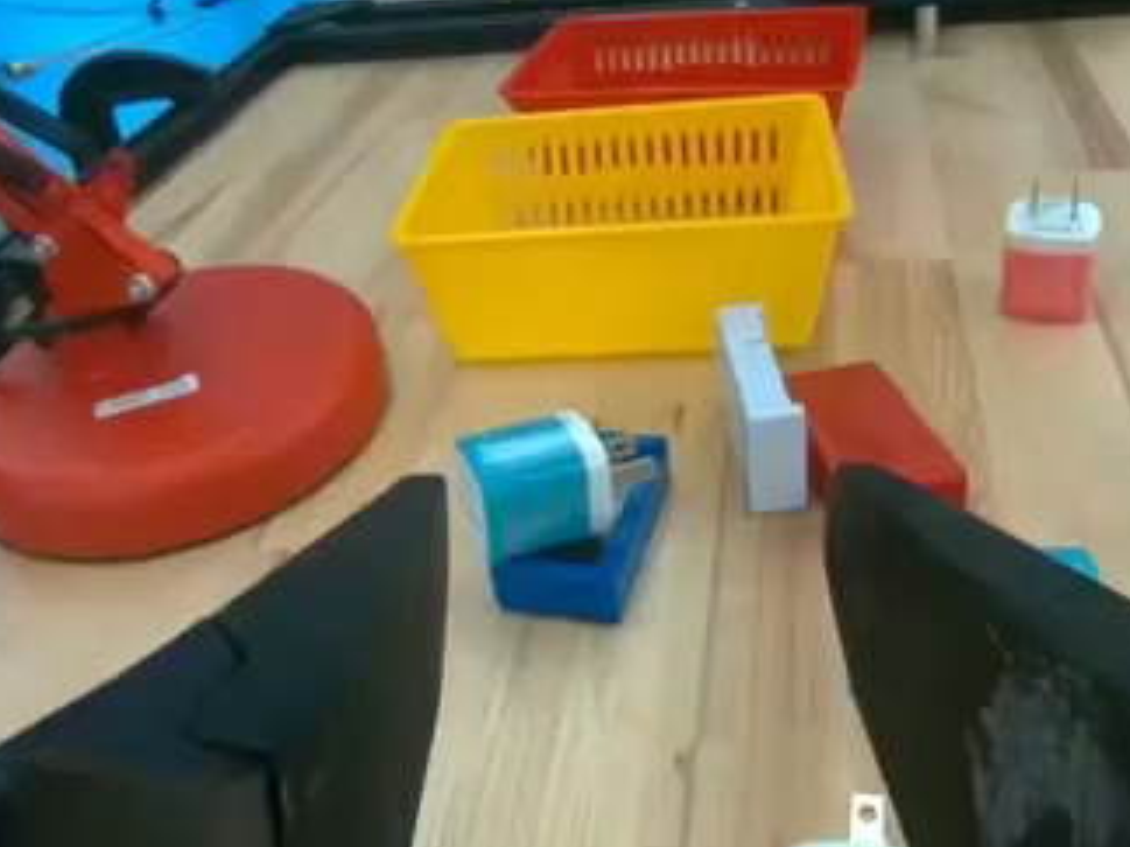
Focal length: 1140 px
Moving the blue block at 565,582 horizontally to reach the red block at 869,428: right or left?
right
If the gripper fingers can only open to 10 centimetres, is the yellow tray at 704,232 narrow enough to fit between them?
no
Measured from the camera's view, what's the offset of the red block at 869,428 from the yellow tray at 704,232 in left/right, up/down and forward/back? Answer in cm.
right 4.4 centimetres; down 5.8 centimetres; back 2.9 centimetres
